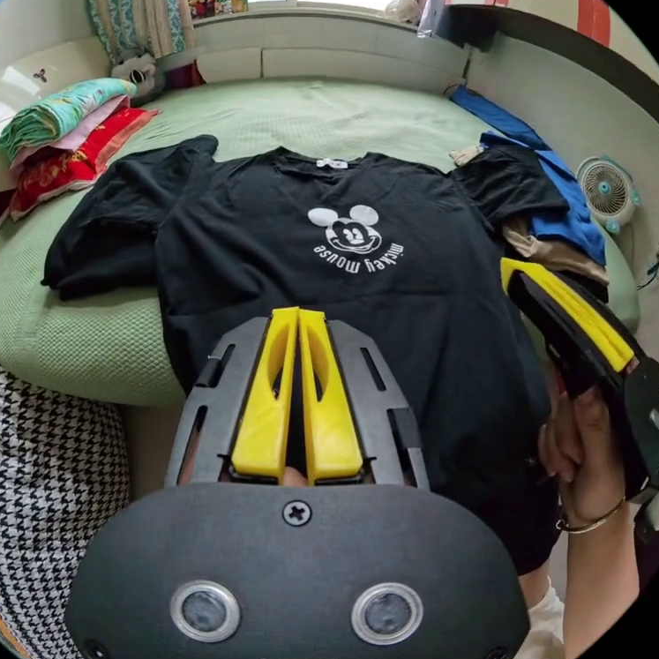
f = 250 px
<question>Could you estimate how much farther point (292, 238) is from the camera than point (174, 274)?</question>
<answer>about 7.4 centimetres</answer>
<question>Find the distance between point (282, 216) and the camera.</question>
<answer>about 46.2 centimetres</answer>
<question>How much deeper does point (314, 173) sit in the image than point (94, 383)?</question>
<answer>about 20.6 centimetres</answer>
<question>Answer this for the image: point (350, 139) closer to the camera than point (465, 377)?</question>
<answer>no</answer>
<question>need distance point (282, 216) to point (292, 238)</question>
<answer>about 6.9 centimetres</answer>
<question>How much is the distance from point (314, 173) to point (350, 139)?</question>
<answer>about 26.1 centimetres</answer>
